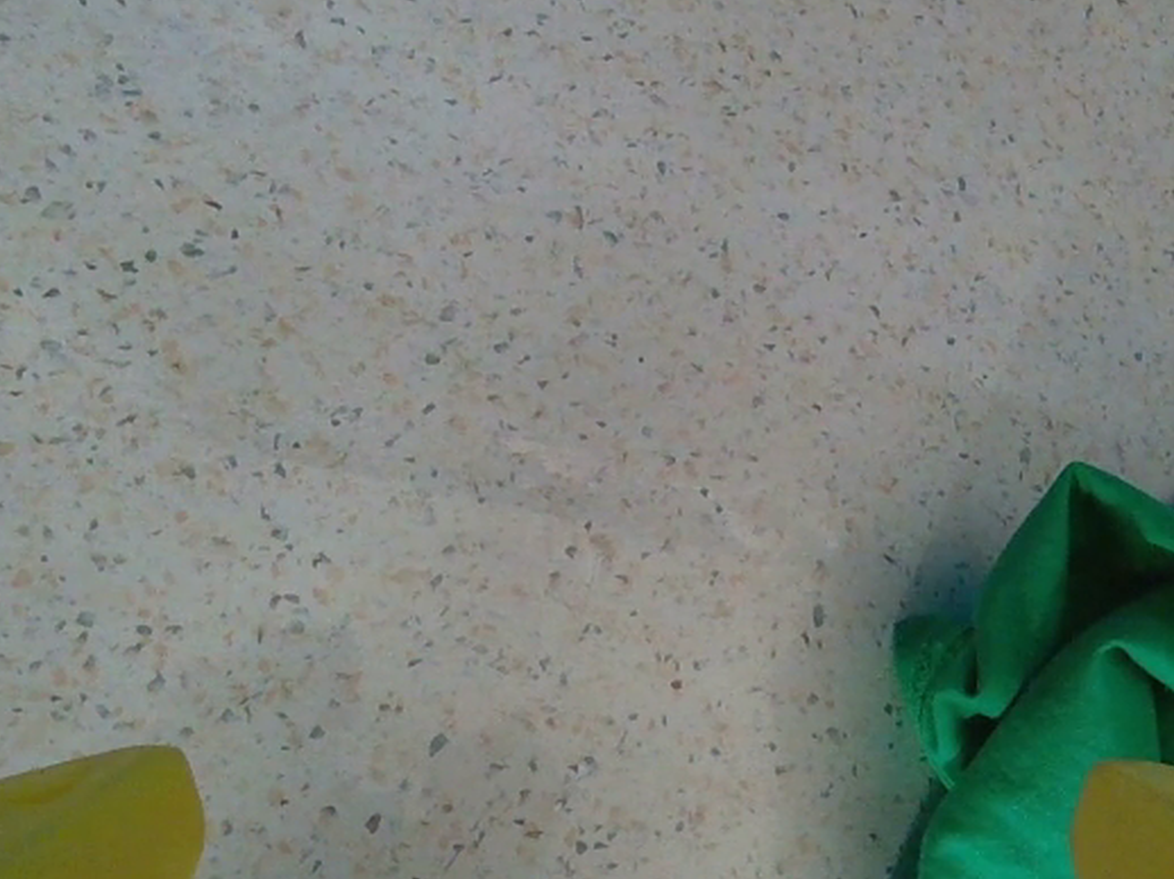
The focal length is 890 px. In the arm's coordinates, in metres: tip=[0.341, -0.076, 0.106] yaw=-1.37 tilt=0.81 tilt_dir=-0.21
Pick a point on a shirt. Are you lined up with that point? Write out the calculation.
Shirt: at (1098, 710)
Spot straight below the gripper: (456, 755)
Offset right in the image ≈ 0.109 m
Offset up in the image ≈ 0.009 m
Image right, in the arm's axes = (cos(yaw), sin(yaw)) = (cos(-1.37), sin(-1.37)) = (0.199, -0.980)
Image up, in the arm's axes = (-sin(yaw), cos(yaw)) = (0.980, 0.199)
Move = offset right × image right + offset up × image up = 0.109 × (0.199, -0.980) + 0.009 × (0.980, 0.199) = (0.031, -0.105) m
New position = tip + move = (0.341, -0.076) + (0.031, -0.105) = (0.372, -0.181) m
Length of the move = √(0.031² + (-0.105)²) = 0.109 m
Lined up (within 0.02 m)? 0.109 ≥ 0.02, so no
